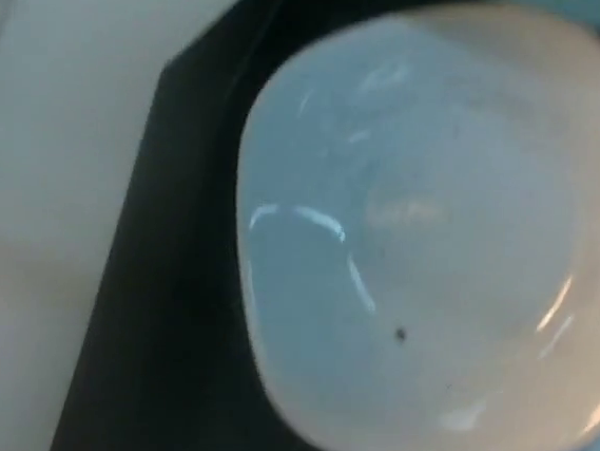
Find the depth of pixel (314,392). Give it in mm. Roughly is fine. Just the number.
302
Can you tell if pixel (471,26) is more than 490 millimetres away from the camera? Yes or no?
No.
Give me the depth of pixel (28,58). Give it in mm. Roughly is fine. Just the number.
362
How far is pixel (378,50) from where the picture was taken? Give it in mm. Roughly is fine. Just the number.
274
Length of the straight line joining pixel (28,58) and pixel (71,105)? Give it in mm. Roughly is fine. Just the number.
24
